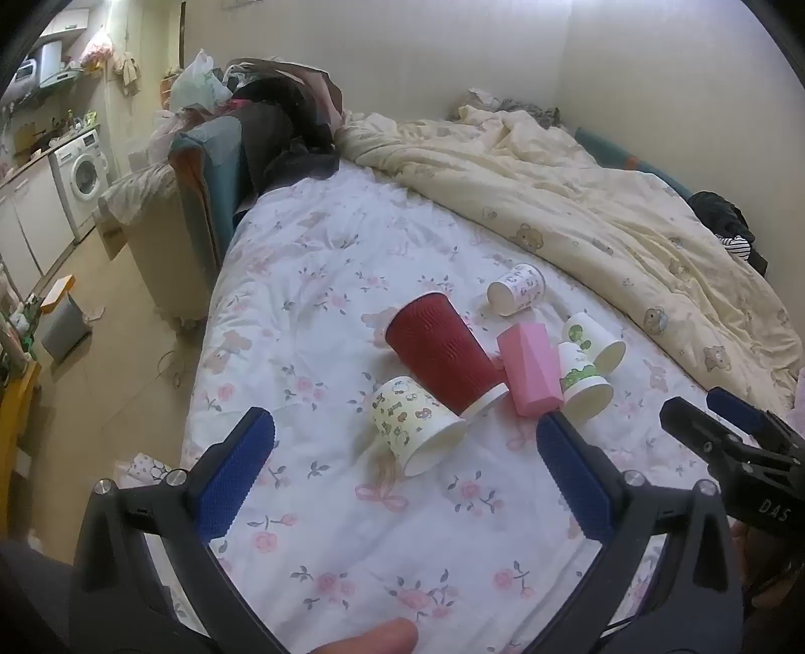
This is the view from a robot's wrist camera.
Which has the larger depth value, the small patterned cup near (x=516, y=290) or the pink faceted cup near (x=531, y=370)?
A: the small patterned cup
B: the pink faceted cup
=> A
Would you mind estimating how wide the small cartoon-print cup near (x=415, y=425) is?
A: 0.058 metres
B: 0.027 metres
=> A
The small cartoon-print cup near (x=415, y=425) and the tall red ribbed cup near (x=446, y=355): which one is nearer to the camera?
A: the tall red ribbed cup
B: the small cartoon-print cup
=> B
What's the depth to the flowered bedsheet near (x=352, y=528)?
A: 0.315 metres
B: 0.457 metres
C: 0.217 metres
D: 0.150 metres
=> C
